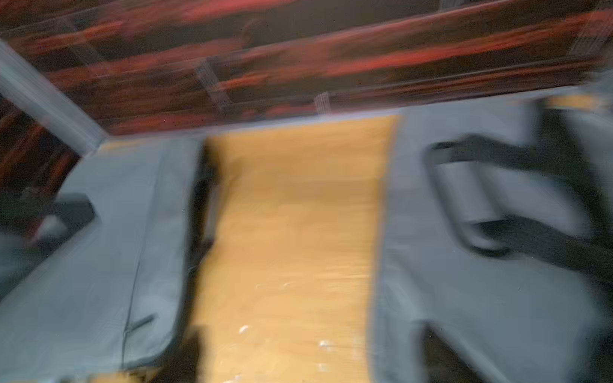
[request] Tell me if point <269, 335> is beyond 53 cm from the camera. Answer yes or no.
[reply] No
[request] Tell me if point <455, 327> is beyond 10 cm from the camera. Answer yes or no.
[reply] Yes
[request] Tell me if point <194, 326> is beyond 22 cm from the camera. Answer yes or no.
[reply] Yes
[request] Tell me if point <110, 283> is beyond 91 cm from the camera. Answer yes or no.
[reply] No
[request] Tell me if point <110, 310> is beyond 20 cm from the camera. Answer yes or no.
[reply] Yes
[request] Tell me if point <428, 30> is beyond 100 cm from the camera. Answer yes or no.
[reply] No
